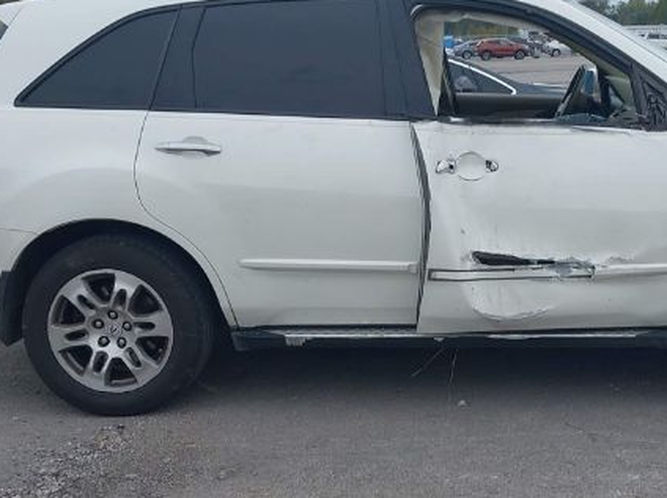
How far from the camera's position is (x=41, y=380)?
594 cm

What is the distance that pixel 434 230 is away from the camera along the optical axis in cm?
503

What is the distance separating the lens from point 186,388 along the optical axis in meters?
5.75

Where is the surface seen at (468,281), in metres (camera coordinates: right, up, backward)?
(0.57, -0.14, -5.05)

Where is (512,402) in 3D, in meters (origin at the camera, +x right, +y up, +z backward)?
(0.82, -0.71, -5.44)

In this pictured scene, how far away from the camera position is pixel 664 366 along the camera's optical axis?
19.3 ft

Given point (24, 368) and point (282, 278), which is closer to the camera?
point (282, 278)

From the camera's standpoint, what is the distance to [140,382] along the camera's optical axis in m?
5.40

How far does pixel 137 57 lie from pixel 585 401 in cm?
254

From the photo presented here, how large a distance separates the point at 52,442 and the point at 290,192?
1470 mm

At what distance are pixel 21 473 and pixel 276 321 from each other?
1230 millimetres

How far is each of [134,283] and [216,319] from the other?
41 cm

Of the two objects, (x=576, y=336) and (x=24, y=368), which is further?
(x=24, y=368)

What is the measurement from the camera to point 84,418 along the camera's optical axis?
5.50 m

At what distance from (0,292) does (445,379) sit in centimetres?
209

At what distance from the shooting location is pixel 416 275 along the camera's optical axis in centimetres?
511

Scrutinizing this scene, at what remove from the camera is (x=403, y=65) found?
17.1 feet

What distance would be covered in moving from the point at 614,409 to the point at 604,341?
1.21 ft

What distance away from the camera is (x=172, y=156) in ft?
17.1

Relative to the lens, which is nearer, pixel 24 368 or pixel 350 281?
pixel 350 281

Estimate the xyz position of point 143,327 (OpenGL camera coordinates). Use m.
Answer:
(-0.83, -0.35, -5.36)
